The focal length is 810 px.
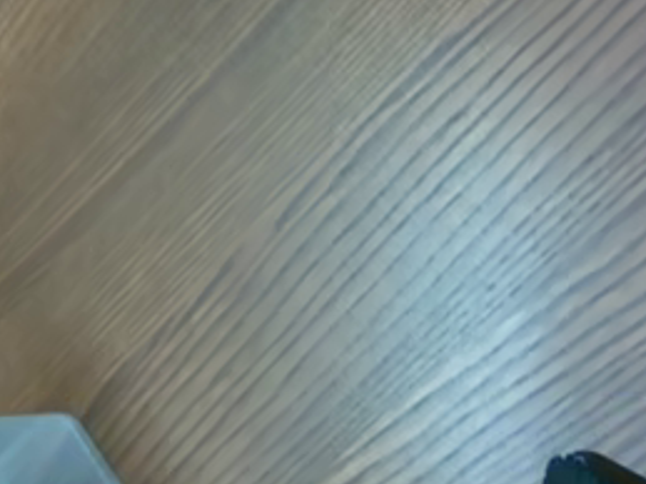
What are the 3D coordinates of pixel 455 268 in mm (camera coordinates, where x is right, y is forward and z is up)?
(63, 424, -12)

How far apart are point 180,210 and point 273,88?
0.293ft

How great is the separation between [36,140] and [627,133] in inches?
13.45

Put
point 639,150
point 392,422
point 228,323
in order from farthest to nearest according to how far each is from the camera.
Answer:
point 228,323 → point 392,422 → point 639,150

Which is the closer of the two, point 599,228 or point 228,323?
point 599,228

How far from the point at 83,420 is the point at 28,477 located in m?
0.072

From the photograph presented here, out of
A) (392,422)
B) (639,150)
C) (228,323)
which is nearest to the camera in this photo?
(639,150)

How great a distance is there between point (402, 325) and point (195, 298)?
4.68 inches

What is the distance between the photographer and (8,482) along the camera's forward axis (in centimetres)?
39.4

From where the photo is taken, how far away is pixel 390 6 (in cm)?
43.9

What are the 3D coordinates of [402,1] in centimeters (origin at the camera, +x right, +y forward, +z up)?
(4.1, 43.7, 12.7)

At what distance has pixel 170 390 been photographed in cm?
47.0

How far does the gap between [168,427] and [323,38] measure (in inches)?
9.40

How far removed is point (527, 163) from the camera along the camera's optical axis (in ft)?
1.363

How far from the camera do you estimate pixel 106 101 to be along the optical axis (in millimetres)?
492

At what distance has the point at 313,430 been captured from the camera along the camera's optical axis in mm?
443

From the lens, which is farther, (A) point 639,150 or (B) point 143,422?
(B) point 143,422

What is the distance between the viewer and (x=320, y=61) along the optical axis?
450mm

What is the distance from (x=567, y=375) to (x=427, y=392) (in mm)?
65

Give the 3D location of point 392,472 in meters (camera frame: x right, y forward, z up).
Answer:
(0.033, 0.430, -0.116)

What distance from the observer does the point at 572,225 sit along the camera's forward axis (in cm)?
40.8

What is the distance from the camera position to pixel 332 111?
17.58 inches

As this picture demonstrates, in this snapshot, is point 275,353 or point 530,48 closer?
point 530,48
